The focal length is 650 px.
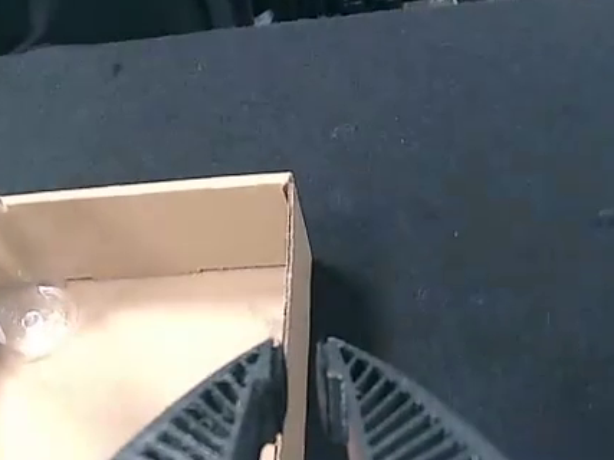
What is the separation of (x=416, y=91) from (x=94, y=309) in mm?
189

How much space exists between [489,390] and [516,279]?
0.162ft

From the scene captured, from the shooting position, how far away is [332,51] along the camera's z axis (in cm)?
36.9

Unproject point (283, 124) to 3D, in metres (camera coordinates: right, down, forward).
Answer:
(-0.012, -0.054, 0.339)

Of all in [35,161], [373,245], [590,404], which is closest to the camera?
[590,404]

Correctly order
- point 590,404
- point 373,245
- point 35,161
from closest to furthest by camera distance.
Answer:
point 590,404
point 373,245
point 35,161

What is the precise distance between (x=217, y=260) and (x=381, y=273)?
0.072 meters

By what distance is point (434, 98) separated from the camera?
32.9cm

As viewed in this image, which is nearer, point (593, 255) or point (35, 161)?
point (593, 255)

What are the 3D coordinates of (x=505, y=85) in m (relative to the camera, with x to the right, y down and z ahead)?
(0.099, -0.072, 0.326)

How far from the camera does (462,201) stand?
285mm

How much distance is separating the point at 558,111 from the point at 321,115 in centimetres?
11.6

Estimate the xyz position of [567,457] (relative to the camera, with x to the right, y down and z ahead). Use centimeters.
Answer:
(8.6, 7.6, 21.1)

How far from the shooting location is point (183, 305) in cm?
28.4

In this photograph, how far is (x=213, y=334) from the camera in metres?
0.272

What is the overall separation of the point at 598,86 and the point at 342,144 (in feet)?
0.416

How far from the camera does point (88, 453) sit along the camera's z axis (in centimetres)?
25.0

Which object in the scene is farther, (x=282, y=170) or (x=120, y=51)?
(x=120, y=51)

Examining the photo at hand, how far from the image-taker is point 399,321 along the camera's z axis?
25.5cm

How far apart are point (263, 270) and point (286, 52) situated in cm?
14.9

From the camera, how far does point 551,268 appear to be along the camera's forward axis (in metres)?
0.257

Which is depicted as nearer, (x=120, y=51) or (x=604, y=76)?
(x=604, y=76)

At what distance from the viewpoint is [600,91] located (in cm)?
31.1
